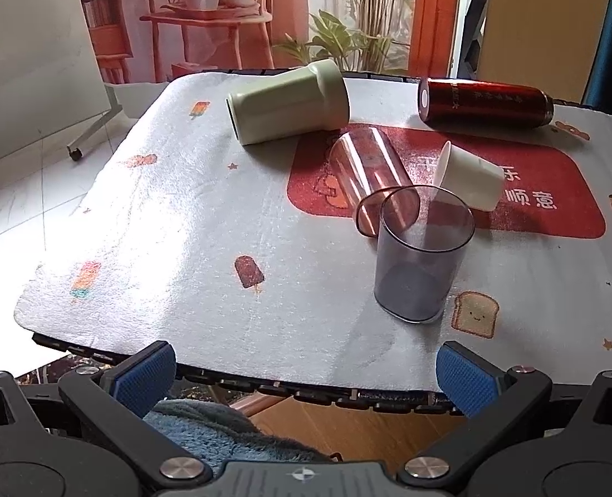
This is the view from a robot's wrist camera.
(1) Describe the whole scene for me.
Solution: Several cups and similar containers sit on a table with a pale cover decorated with little food pictures and a red panel with Chinese writing. Most of them are lying on their sides, while a clear greyish cup stands upright. The gripper's blue-padded fingers show at the bottom, and bright light reflects off the left of the table.
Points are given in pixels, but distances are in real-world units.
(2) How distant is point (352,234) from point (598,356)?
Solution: 26.1cm
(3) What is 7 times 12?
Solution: 7 times 12 is 84.
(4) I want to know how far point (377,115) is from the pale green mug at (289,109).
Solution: 14.5cm
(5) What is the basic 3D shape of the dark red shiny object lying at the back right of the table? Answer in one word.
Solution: Cylinder
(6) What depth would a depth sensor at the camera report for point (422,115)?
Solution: 52.3cm
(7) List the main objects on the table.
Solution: There is a pale green cup-like container, a pinkish see-through cup, a greyish see-through cup, a small white cup and a dark red cylinder.
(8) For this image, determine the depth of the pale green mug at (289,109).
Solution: 45.8cm
